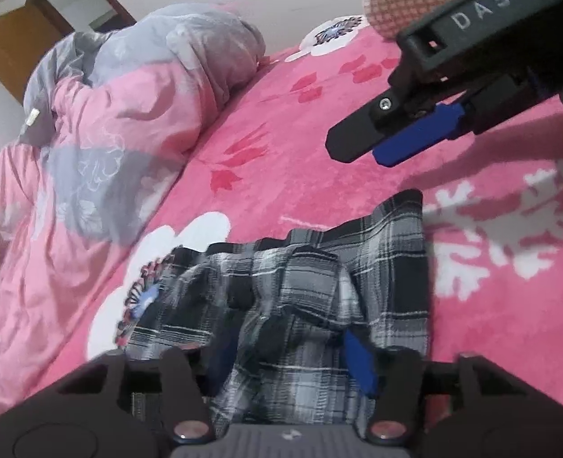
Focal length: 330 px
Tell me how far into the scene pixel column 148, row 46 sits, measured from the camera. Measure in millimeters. 527
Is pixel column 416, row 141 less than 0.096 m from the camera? Nope.
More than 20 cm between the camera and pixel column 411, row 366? Nope.
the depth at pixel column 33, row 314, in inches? 15.6
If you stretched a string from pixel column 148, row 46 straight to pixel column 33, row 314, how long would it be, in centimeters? 50.1
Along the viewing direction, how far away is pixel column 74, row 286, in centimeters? 41.1
